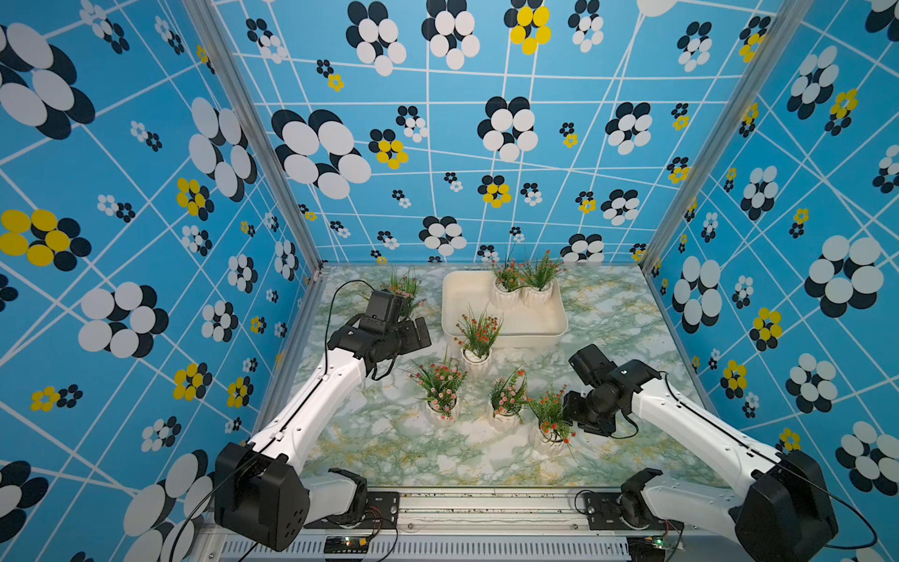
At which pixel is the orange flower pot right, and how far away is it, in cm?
(548, 267), 103.1 cm
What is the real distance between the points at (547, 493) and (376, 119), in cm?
100.2
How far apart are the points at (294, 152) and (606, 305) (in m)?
1.037
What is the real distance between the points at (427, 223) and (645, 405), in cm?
83.3
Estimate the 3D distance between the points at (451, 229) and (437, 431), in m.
0.637
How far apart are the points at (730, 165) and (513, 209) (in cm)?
56.8
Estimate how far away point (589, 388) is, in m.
0.939
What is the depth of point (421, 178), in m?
1.007
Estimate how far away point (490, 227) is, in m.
1.160
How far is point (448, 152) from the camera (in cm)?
95.5
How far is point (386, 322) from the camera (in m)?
0.619
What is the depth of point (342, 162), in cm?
97.3
